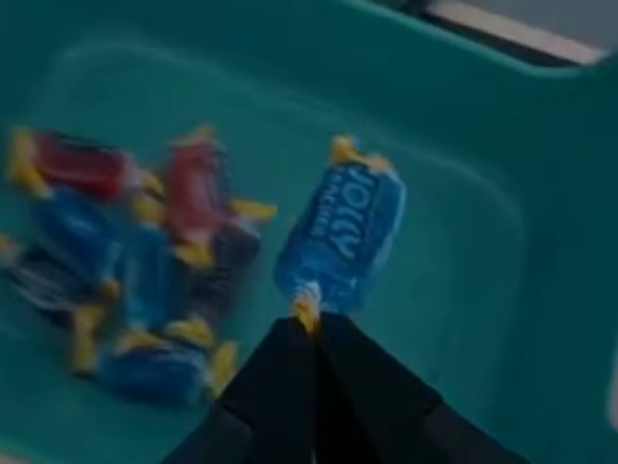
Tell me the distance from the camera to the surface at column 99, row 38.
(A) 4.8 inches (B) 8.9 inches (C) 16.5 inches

(B)

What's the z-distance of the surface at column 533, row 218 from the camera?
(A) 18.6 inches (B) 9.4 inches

(B)

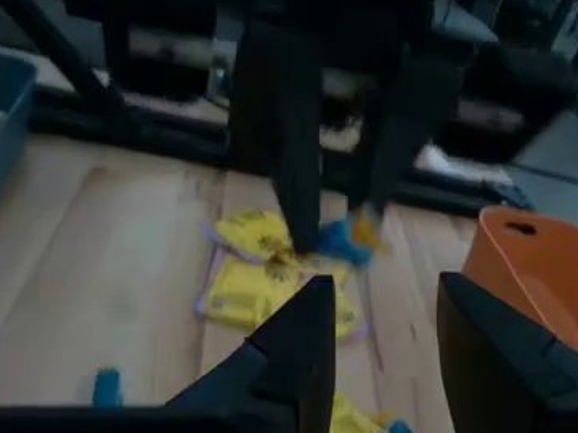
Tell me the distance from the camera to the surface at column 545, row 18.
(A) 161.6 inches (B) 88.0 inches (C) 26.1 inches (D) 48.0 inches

(A)

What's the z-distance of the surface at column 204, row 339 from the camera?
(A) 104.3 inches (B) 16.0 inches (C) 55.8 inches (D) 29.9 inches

(B)

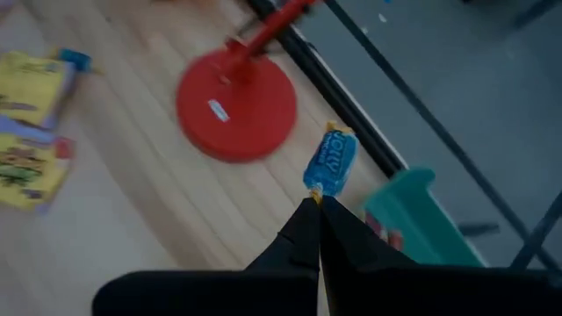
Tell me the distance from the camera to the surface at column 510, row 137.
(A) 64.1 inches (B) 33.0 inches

(A)

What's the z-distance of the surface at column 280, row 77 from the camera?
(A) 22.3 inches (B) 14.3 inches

(B)

